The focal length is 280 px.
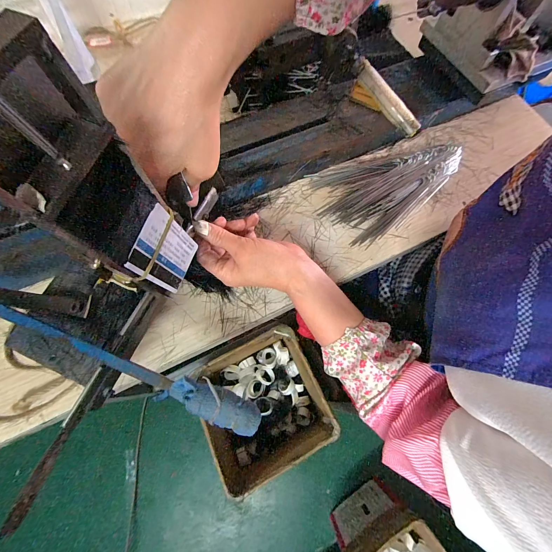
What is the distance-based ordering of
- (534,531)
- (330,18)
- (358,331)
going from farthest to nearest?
(358,331)
(330,18)
(534,531)

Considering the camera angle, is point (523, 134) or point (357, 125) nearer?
point (357, 125)

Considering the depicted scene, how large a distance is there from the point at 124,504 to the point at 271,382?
1.776 ft

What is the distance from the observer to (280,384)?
0.868 metres

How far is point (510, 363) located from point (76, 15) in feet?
2.492

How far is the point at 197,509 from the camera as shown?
82.7 centimetres

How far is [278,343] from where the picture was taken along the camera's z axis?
88.1 cm

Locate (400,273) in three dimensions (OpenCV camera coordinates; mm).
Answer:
(183, -3, 412)

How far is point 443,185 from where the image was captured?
0.412m

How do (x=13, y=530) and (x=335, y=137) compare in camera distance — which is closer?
(x=335, y=137)

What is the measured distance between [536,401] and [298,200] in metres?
0.322

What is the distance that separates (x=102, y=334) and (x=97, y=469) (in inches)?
32.92

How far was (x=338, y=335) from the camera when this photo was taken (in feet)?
0.967

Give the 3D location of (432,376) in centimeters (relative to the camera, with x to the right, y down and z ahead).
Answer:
(15.3, 9.8, 27.4)

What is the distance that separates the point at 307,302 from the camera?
298 millimetres

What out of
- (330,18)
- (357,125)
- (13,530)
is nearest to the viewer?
(330,18)

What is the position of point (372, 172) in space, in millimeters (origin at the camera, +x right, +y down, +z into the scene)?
(137, -147, 398)

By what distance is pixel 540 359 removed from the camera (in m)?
0.164

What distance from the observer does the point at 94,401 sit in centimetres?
24.7

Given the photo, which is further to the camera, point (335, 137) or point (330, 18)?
point (335, 137)

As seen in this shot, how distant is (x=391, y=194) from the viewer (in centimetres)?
38.9

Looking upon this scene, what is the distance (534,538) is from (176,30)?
0.365 metres

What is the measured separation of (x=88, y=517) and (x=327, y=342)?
95.8 cm
